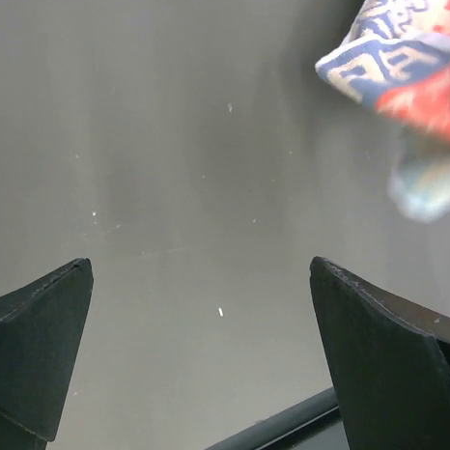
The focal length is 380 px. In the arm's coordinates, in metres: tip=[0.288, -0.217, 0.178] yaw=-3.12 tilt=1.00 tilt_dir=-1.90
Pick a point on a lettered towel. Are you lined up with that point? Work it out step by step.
Lettered towel: at (418, 58)
Going straight down, the gripper lands at: (105, 251)
Offset right in the picture: about 0.218 m
Offset up in the picture: about 0.150 m
Picture right, in the arm's axes = (cos(yaw), sin(yaw)) = (cos(-3.12), sin(-3.12)) = (-1.000, -0.022)
Picture up, in the arm's axes = (-sin(yaw), cos(yaw)) = (0.022, -1.000)
Move = offset right * picture right + offset up * picture up = 0.218 * (-1.000, -0.022) + 0.150 * (0.022, -1.000) = (-0.215, -0.155) m
Goal = tip + move = (0.288, -0.217) + (-0.215, -0.155) = (0.073, -0.372) m
Length of the move = sqrt((-0.215)^2 + (-0.155)^2) = 0.265 m
Lined up (within 0.02 m)? 0.265 >= 0.02, so no
